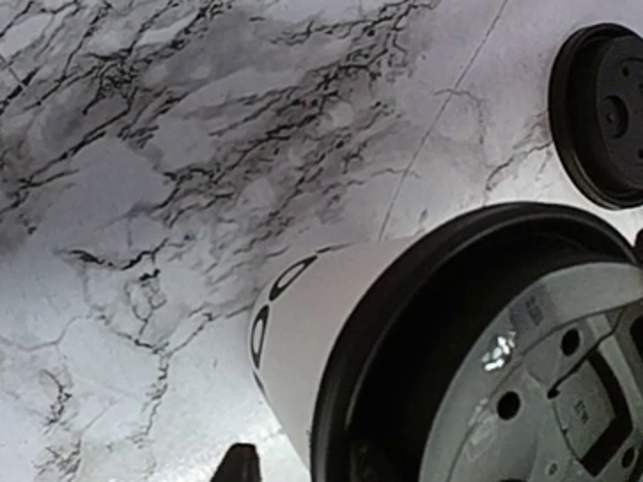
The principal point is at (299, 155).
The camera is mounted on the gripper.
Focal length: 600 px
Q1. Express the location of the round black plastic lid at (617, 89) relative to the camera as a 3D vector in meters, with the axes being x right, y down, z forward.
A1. 0.141, -0.029, 0.240

